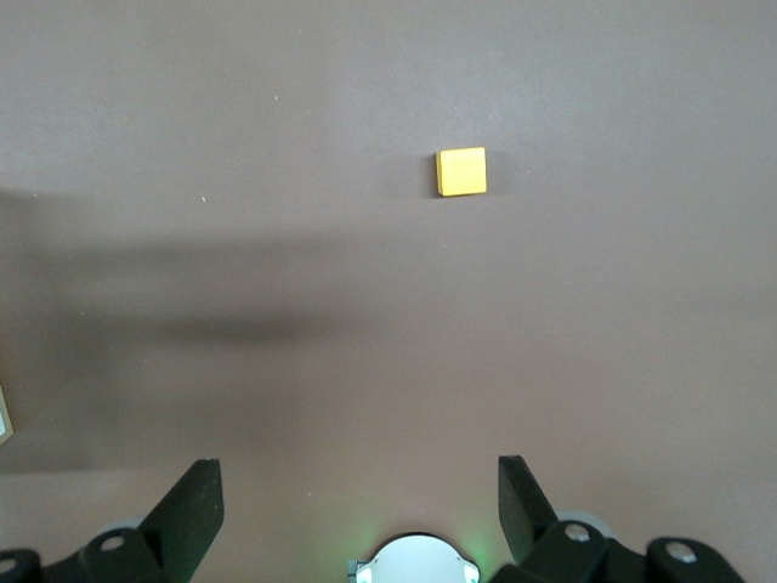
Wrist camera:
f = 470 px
Q: What lateral and vertical jog brings the TCP onto the line toward the yellow block near (x=459, y=167)?
A: 9.0 centimetres right and 15.7 centimetres up.
Q: In the direction the gripper is pointing, how far off is the yellow block near (x=459, y=167)?
A: 37.8 centimetres.
